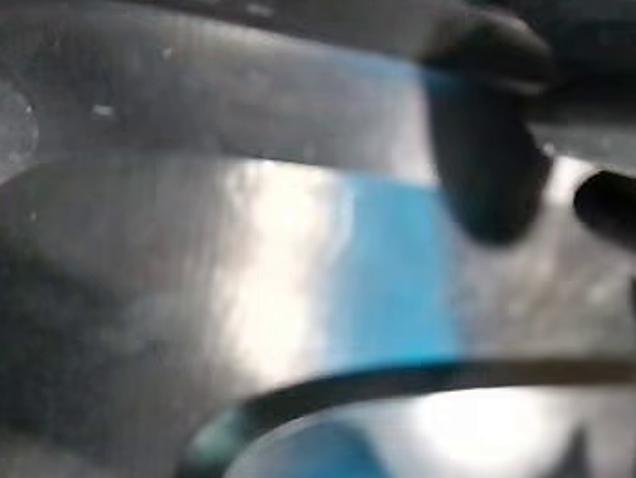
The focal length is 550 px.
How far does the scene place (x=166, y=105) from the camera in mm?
98

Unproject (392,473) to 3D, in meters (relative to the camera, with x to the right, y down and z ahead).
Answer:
(0.016, 0.050, 0.114)

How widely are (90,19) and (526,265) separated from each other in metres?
0.085

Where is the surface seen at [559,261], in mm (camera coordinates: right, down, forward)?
(51, 4, 113)

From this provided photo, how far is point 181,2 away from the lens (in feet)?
0.295

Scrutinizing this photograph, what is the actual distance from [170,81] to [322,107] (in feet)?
0.079

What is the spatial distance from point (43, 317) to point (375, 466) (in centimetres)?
6.8

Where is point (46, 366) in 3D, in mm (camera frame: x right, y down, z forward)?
(-44, 21, 98)

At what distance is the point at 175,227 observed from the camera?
0.102 meters

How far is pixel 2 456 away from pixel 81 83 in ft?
0.199

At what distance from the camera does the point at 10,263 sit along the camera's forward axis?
0.314 feet

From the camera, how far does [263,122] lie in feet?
0.331

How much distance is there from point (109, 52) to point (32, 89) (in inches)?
0.47

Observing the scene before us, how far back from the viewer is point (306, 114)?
0.333 ft

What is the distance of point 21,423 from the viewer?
9.7cm

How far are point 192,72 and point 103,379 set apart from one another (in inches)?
2.08

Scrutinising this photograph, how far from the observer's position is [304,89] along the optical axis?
10.0 cm

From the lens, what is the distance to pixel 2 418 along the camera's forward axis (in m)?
0.096
